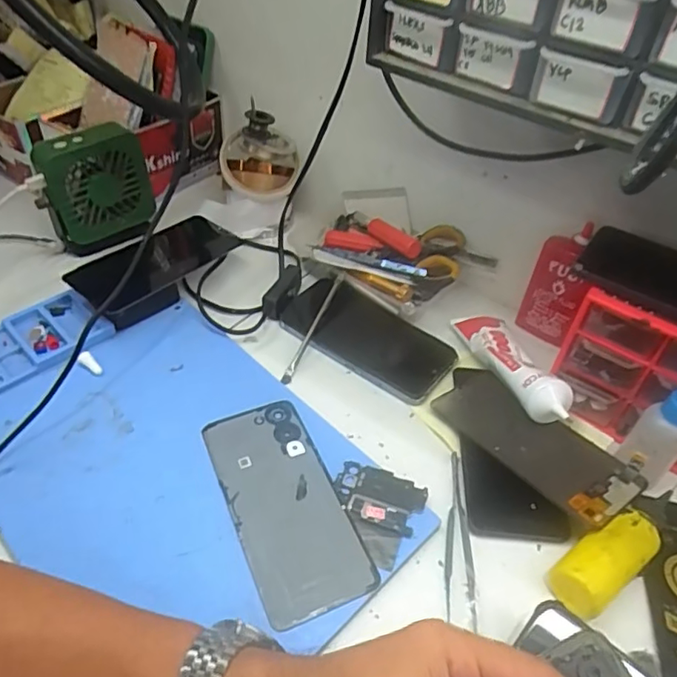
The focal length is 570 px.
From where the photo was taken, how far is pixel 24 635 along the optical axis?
27.1cm

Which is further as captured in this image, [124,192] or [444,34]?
[124,192]

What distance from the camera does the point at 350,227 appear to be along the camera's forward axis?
0.61 m

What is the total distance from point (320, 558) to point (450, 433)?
14.7cm

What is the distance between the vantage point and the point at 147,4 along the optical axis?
0.57 meters

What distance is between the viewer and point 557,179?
487mm

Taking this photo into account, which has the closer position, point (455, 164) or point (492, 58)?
point (492, 58)

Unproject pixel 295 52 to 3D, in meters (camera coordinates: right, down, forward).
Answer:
(-0.059, -0.387, 0.777)

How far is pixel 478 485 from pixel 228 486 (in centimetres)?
18.1

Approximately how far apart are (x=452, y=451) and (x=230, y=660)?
23.7cm

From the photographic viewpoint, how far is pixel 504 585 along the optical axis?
1.242ft

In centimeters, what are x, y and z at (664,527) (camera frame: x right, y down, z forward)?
(23.4, 13.6, 41.2)

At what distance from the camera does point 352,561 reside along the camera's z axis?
36.9cm

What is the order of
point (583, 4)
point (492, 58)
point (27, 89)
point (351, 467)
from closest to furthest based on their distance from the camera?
point (583, 4), point (492, 58), point (351, 467), point (27, 89)

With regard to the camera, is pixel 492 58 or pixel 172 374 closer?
pixel 492 58

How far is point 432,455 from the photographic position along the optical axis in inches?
17.37

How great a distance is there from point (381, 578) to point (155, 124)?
48.7 cm

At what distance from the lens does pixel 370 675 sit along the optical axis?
0.24 meters

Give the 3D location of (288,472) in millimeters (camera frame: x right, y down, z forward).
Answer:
(-36, 96, 411)

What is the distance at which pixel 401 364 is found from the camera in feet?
2.49

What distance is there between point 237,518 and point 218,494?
2.2cm

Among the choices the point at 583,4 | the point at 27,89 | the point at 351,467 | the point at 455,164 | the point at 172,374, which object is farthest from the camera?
the point at 27,89

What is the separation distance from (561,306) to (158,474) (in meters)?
0.37
